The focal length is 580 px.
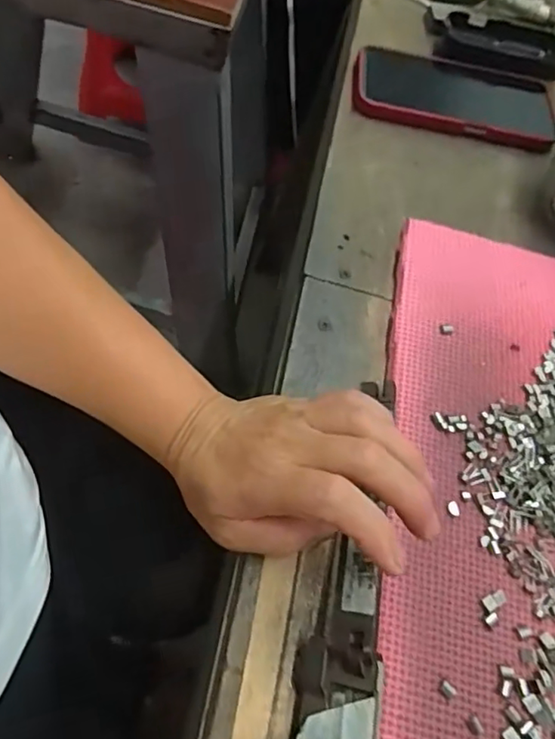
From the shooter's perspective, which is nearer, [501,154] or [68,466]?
[68,466]

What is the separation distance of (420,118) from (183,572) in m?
0.396

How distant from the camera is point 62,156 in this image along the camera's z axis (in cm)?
120.2

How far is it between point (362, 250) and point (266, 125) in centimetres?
81.1

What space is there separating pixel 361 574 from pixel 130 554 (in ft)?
0.555

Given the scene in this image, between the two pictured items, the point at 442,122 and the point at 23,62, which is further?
the point at 23,62

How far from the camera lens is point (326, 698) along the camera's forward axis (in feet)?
0.899

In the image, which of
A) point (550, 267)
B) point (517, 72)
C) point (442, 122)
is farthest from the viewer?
point (517, 72)

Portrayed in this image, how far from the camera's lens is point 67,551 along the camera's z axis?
378mm

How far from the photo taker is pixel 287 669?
0.291 m

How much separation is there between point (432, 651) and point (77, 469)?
0.230 m

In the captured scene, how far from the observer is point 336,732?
10.49 inches

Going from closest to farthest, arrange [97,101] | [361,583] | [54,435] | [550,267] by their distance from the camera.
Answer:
[361,583] < [54,435] < [550,267] < [97,101]

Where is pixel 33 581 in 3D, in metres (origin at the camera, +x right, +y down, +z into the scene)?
(-0.147, 0.123, 0.329)

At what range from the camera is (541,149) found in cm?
50.3

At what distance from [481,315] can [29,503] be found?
0.303 metres

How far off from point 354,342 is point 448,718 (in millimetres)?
199

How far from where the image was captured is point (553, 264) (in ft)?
1.422

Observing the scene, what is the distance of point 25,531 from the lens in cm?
32.3

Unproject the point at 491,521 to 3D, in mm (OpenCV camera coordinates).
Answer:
(106, 77, 334)

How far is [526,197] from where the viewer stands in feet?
1.577

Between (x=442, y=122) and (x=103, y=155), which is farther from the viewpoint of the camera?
(x=103, y=155)

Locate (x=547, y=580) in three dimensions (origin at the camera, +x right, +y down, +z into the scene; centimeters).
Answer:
(13.1, 10.5, 33.0)
